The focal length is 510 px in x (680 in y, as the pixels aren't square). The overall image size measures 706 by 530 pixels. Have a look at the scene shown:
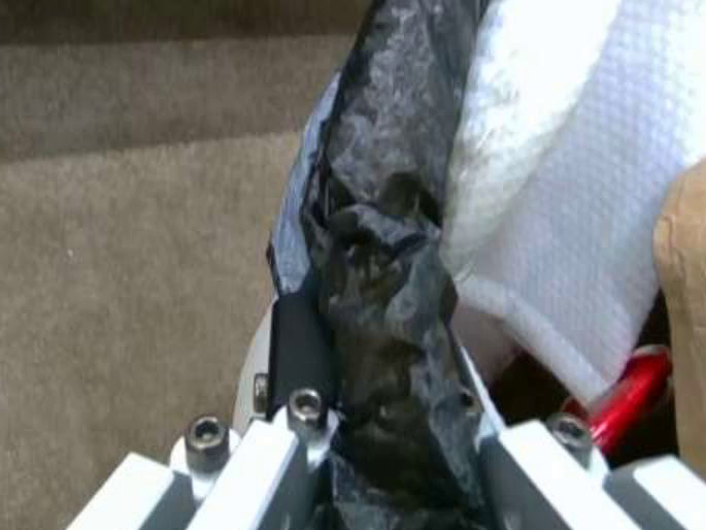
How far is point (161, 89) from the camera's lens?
565mm

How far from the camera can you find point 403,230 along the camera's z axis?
0.109m

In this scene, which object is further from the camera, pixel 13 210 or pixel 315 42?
pixel 315 42

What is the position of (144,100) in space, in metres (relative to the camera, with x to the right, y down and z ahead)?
(-0.235, -0.139, 0.549)

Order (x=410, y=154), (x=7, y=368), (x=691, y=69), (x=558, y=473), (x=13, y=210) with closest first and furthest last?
(x=558, y=473) < (x=410, y=154) < (x=691, y=69) < (x=7, y=368) < (x=13, y=210)

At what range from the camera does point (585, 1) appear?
0.136 m

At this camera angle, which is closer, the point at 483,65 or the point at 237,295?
the point at 483,65

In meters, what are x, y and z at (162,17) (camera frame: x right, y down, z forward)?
(-0.236, -0.230, 0.608)

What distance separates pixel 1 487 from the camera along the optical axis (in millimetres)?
354

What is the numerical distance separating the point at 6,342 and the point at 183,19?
1.208 feet

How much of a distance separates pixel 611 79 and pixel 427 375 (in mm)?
107

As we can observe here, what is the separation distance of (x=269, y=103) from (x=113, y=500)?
0.581 m

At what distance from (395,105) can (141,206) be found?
0.441m

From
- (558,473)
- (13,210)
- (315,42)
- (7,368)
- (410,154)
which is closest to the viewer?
(558,473)

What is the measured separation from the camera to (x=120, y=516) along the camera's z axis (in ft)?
0.239

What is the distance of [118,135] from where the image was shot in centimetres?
51.9

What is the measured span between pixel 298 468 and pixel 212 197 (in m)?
0.477

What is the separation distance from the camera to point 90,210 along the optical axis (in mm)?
473

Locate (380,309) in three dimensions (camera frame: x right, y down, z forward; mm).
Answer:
(5, 7, 103)

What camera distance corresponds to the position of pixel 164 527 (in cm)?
7.7

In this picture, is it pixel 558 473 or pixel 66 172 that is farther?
pixel 66 172

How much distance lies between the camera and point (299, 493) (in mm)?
88

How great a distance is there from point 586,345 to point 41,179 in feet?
1.599
